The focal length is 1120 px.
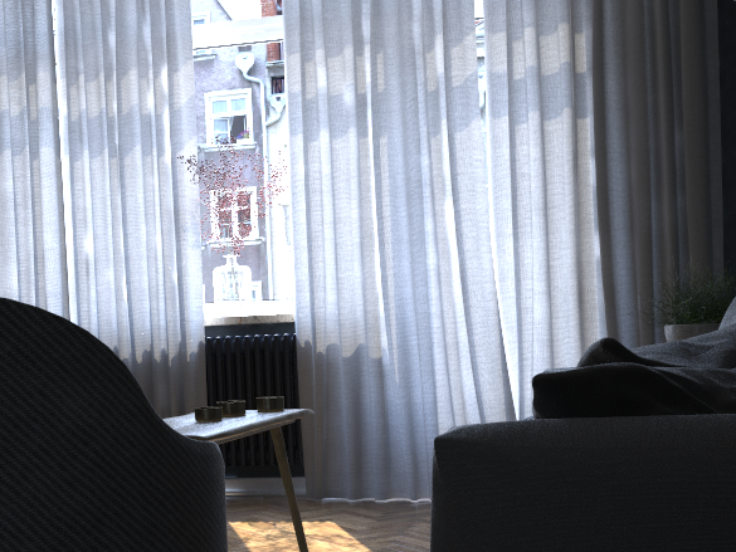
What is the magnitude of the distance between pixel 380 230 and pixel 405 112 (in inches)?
20.2

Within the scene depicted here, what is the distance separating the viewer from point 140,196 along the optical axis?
5.16m

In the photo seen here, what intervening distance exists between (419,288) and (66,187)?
1.75m

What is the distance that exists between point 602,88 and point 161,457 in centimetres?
345

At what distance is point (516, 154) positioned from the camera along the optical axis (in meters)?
4.72

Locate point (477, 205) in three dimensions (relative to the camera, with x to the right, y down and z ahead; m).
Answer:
(0.46, -0.30, 4.77)

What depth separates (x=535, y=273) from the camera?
4.73 metres

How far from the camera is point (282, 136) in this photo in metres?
5.42

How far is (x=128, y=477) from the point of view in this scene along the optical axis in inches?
61.4

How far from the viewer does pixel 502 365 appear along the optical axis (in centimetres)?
471

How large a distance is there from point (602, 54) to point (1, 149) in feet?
9.19

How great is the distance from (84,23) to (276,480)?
2.28 metres

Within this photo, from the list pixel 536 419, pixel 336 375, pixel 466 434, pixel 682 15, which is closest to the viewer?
pixel 466 434

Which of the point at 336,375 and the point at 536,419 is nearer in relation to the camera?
the point at 536,419

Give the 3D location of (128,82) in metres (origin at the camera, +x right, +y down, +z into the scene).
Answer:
(-1.09, -0.88, 5.18)

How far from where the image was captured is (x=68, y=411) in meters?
1.51

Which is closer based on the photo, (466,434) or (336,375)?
(466,434)

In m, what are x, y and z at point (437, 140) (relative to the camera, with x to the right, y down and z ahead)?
(0.29, -0.57, 4.79)

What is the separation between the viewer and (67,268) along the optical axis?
5191 mm

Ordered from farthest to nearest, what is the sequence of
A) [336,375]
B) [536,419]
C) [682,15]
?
[336,375] → [682,15] → [536,419]

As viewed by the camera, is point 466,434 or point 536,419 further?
point 536,419

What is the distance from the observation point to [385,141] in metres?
4.86

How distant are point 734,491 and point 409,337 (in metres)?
3.42
